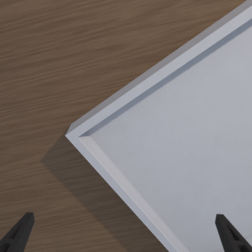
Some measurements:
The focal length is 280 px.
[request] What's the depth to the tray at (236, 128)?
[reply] Seen from the camera, the tray at (236, 128) lies at a depth of 264mm.
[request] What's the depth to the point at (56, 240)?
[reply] Seen from the camera, the point at (56, 240) lies at a depth of 331mm.
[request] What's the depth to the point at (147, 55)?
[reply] Seen from the camera, the point at (147, 55) lies at a depth of 243mm.
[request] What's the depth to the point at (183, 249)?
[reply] Seen from the camera, the point at (183, 249) lies at a depth of 315mm.
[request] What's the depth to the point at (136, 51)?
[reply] Seen from the camera, the point at (136, 51) lies at a depth of 242mm.
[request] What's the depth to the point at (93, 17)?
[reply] Seen from the camera, the point at (93, 17) lies at a depth of 232mm.
